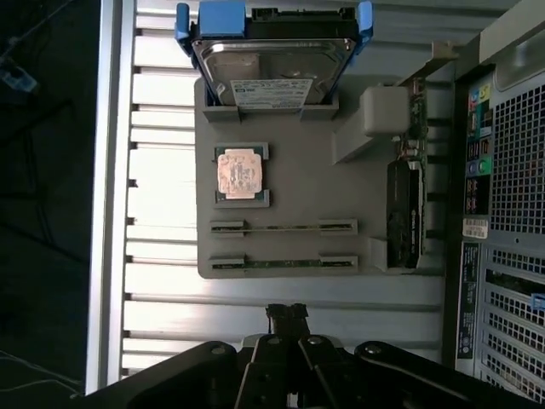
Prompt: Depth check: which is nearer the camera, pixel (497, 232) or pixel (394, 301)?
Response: pixel (497, 232)

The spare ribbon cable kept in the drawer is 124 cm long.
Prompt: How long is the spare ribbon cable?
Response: 124 cm

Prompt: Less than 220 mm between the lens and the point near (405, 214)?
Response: Nope

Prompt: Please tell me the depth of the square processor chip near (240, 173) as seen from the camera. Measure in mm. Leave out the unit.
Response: 330

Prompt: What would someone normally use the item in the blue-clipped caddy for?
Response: It's a hard drive, used for storing a computer's data.

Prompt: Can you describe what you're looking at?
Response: I'm looking down at a grey board holding computer parts, including a processor, a hard drive in a blue-clipped caddy and two thin sticks in holders, on a ridged metal surface beside a computer case.

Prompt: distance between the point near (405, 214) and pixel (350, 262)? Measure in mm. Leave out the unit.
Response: 76

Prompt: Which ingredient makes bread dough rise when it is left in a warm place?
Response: Yeast

